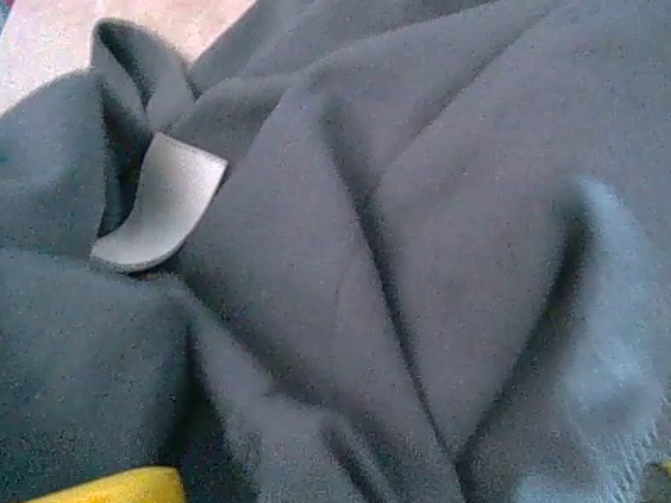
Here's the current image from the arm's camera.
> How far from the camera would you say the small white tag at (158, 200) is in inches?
I'd say 7.3 in.
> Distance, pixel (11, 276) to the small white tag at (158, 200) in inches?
My estimate is 2.6 in.
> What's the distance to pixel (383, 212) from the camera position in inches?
Roughly 5.0 in from the viewpoint.
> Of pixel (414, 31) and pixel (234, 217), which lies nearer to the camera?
It's pixel (414, 31).
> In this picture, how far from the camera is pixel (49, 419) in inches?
Around 4.7 in.
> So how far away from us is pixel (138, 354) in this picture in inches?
Close to 5.3 in.
